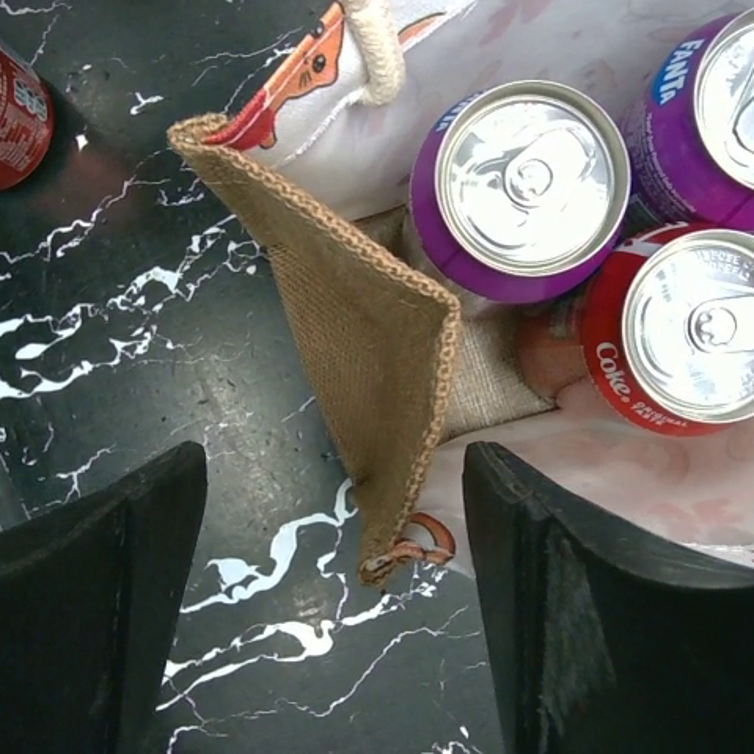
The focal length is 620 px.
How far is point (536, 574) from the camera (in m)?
0.094
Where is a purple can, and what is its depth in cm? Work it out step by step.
Location: (519, 184)
Edges: (489, 90), (547, 298)
Span in the image = sqrt((547 - 489)^2 + (298 - 90)^2) = 216 px
Physical span: about 6.0 cm
Distance from the camera = focal length * physical span / span in the image = 620 * 6.0 / 216 = 17.2 cm
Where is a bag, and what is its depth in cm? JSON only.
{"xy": [310, 165], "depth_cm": 16.7}
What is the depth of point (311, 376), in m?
0.283
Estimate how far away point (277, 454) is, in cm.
28.9
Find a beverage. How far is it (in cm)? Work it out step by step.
Location: (721, 346)
Edges: (633, 423), (708, 228)
Span in the image = sqrt((708 - 633)^2 + (423 - 228)^2) = 209 px
Physical span: about 5.8 cm
Distance from the camera = focal length * physical span / span in the image = 620 * 5.8 / 209 = 17.2 cm
